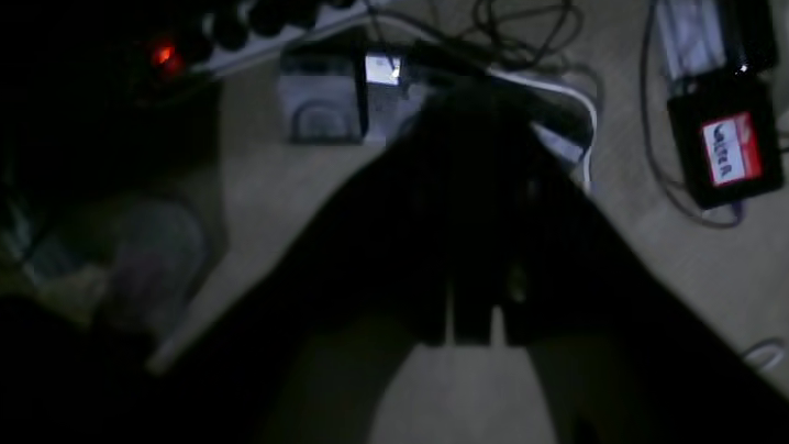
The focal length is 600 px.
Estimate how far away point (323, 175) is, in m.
0.74
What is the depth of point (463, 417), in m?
0.86
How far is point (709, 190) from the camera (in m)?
0.65
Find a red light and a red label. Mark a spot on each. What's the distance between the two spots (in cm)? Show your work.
Red light: pixel (166, 54), depth ≈ 61.0 cm
Red label: pixel (725, 143), depth ≈ 63.0 cm
Offset across the image ≈ 58.8 cm
Depth offset = 63.0 − 61.0 = 2.0 cm
Distance = √(offset across the image² + depth offset²) = √(58.8² + 2.0²) = 58.8 cm
